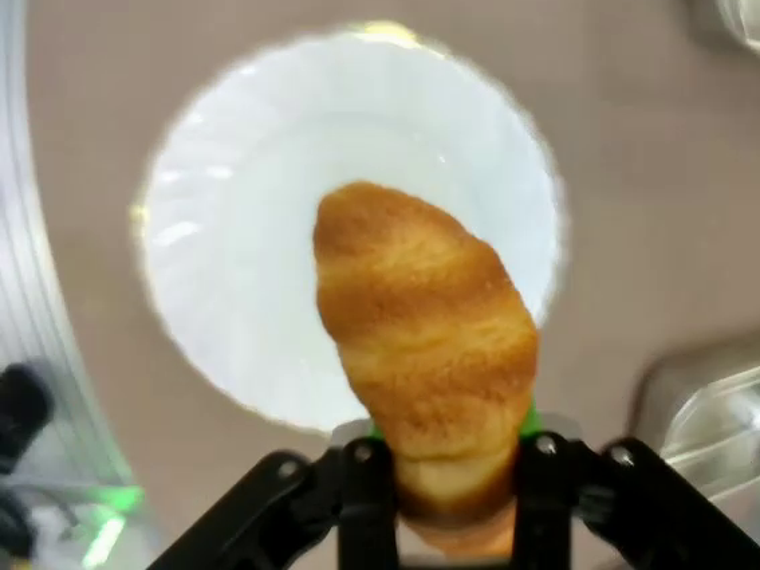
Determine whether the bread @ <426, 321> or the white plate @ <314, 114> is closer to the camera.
The bread.
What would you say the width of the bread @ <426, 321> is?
4 cm.
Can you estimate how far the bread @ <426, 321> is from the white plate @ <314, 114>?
16 cm.
